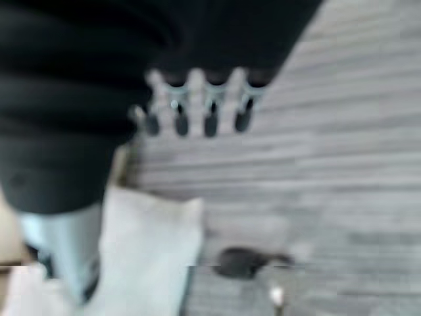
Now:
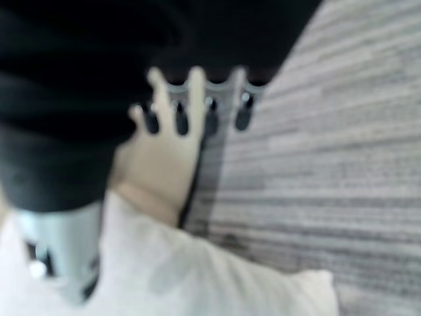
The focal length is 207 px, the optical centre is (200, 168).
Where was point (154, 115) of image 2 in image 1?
on the gripper
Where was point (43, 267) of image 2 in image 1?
moved
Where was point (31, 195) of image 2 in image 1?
on the gripper
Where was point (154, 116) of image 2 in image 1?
on the gripper
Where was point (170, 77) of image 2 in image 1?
on the gripper
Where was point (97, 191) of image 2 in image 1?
on the gripper
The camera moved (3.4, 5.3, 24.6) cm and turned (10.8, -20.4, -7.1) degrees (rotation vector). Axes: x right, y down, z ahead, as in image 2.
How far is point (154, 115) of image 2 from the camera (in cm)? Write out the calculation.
Same point in image 1: it moves with the camera, so can't triangulate
Depth by eye ~ 13.1 cm
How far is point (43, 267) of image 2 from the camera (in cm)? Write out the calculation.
Same point in image 1: it moved, so can't triangulate
Depth by eye ~ 10.2 cm
